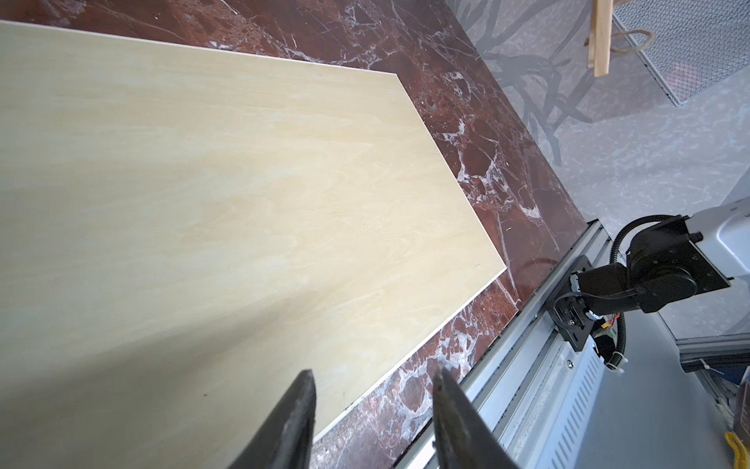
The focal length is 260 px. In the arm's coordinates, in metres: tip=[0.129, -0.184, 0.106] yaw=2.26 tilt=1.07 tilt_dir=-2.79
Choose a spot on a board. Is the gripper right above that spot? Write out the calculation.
Board: pixel (202, 182)
Spot straight below the gripper: (296, 385)
Error right in the image ≈ -0.084 m
Error up in the image ≈ 0.117 m
Image right, in the arm's axes = (cos(yaw), sin(yaw)) = (cos(2.26), sin(2.26)) = (-0.636, 0.772)
Image up, in the arm's axes = (-sin(yaw), cos(yaw)) = (-0.772, -0.636)
Move = error right * image right + error up * image up = -0.084 * (-0.636, 0.772) + 0.117 * (-0.772, -0.636) = (-0.037, -0.139) m
New position = tip + move = (0.129, -0.184) + (-0.037, -0.139) = (0.092, -0.323) m
Length of the move = sqrt((-0.037)^2 + (-0.139)^2) = 0.144 m
Lined up (within 0.02 m)? 0.144 >= 0.02, so no
